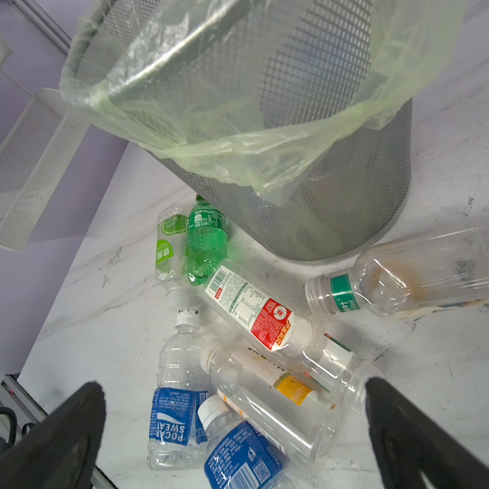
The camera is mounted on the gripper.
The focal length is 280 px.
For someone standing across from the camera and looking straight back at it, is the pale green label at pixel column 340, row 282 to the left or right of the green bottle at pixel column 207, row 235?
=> left
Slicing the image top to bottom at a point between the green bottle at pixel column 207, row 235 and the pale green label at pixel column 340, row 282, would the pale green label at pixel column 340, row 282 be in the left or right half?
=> right
